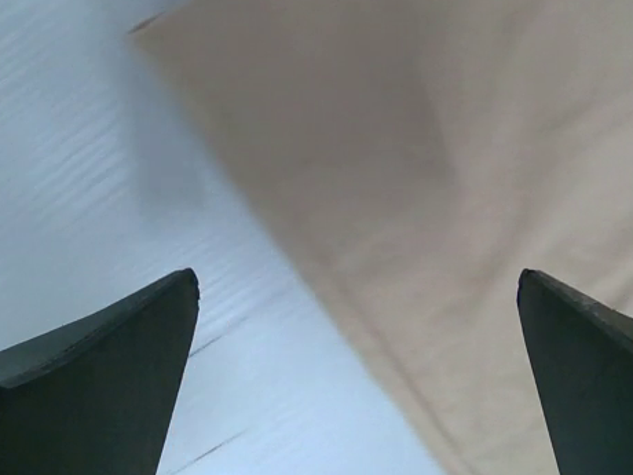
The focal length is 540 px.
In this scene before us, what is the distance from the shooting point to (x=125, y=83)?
0.156 m

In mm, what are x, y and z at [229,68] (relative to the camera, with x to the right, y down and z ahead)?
(-25, -49, 158)

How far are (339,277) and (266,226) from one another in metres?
0.033

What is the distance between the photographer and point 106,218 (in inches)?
6.75

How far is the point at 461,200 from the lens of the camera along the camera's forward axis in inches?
7.34

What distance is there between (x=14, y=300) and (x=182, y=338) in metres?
0.073

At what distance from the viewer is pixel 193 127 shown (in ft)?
0.538

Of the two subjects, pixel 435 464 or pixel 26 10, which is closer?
pixel 26 10

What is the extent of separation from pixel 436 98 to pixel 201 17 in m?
0.075

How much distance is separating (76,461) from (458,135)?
14.0 centimetres

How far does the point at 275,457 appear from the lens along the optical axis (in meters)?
0.224

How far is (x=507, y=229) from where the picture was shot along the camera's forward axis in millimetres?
194

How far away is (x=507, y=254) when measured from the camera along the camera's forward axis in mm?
198

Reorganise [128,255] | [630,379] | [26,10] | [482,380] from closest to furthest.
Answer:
[630,379] < [26,10] < [128,255] < [482,380]

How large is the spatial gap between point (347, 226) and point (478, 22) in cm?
7.8

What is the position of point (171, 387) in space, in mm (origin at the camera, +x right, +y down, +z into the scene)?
(-34, 36, 133)

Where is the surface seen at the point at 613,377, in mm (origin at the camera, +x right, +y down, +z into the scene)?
(51, 24, 89)

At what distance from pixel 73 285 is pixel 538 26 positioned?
17.0cm

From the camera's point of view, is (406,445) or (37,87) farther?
(406,445)

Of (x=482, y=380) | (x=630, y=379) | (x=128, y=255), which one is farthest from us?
(x=482, y=380)

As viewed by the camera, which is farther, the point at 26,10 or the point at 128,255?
the point at 128,255

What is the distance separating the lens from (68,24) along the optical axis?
0.148 meters

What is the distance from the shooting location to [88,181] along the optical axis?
0.543 ft
